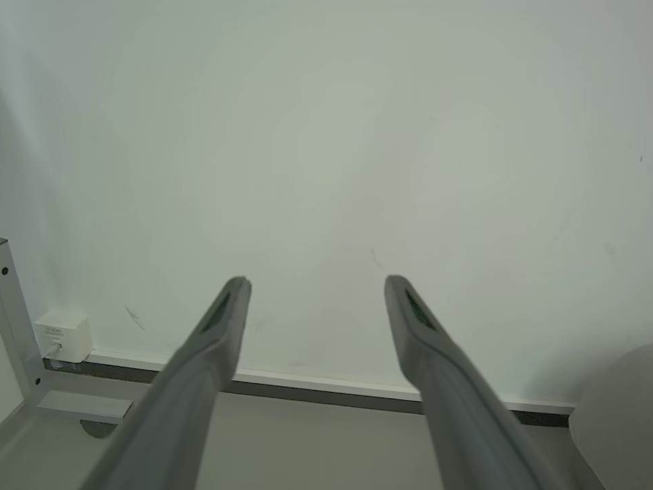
**Question:** Can you tell how far the wall @ [349, 137] is from the camera?
(1) 540 mm (2) 348 mm
**Answer:** 1

**Question:** Guess how far the surface at [200, 356] is from the lens.
(1) 75 mm (2) 244 mm (3) 135 mm
**Answer:** 1

**Question:** camera to the surface at [635, 380] distance pls
(1) 247 mm (2) 360 mm (3) 760 mm (4) 523 mm
**Answer:** 4

**Question:** Estimate the distance from the camera to the surface at [454, 266].
(1) 320 mm (2) 622 mm
**Answer:** 2

